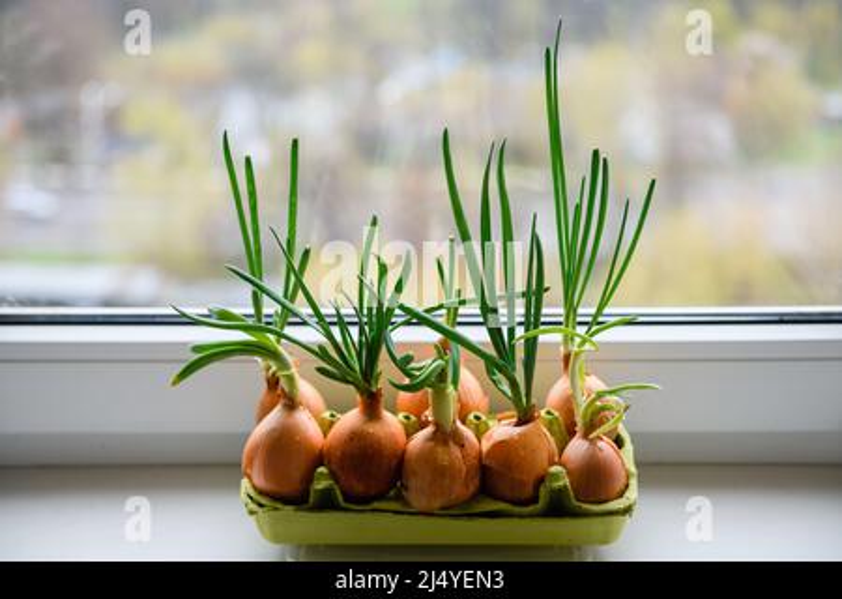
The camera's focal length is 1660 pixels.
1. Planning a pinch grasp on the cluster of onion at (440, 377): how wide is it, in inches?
Around 11.8 inches across.
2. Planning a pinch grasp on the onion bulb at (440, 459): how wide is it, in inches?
Around 1.9 inches across.
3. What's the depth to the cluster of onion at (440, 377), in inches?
Somewhere near 41.9 inches.
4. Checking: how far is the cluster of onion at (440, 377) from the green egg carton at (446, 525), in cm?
My estimate is 10.3 centimeters.
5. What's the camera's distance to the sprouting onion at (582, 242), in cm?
Depth: 110.1 centimeters.
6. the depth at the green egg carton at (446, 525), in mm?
Depth: 1093 millimeters.
